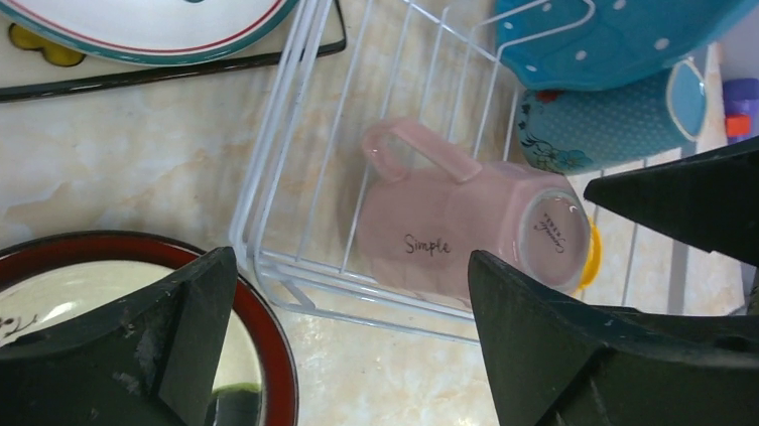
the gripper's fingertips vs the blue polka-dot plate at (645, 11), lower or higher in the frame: Lower
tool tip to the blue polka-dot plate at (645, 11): 259 millimetres
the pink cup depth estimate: 203 millimetres
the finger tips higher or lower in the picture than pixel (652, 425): Higher
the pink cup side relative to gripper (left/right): Right
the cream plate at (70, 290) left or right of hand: Left
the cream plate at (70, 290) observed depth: 203 millimetres
